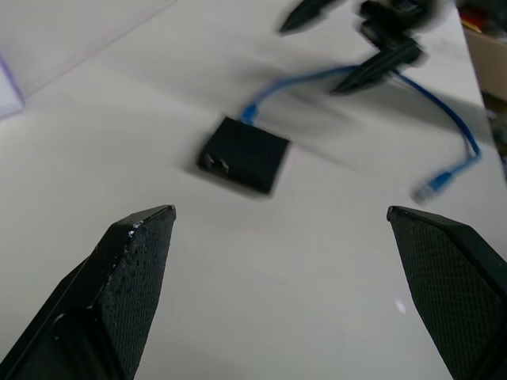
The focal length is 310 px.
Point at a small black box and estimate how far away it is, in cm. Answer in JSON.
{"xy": [242, 153], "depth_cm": 21.2}
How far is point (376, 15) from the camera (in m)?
0.25
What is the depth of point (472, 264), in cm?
6.4
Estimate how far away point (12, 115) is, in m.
0.20
